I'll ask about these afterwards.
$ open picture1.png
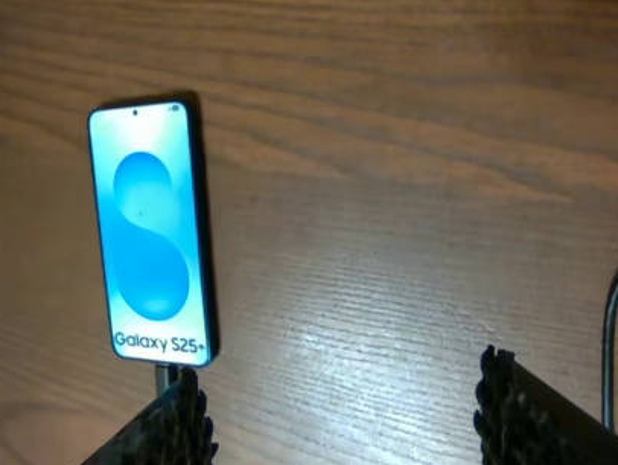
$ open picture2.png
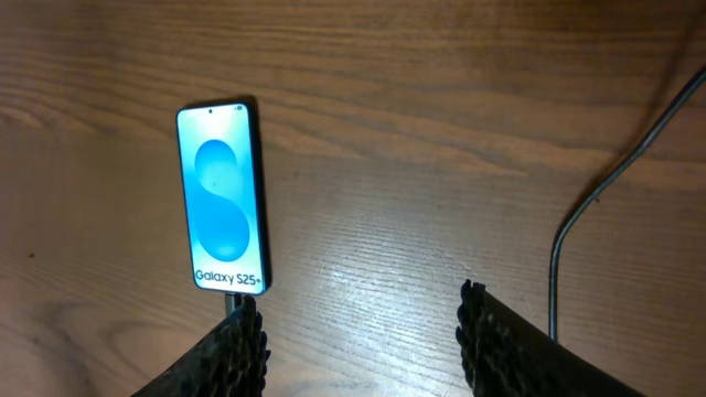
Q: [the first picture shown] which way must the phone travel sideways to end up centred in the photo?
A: Right.
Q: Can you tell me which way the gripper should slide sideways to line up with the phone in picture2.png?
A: Left.
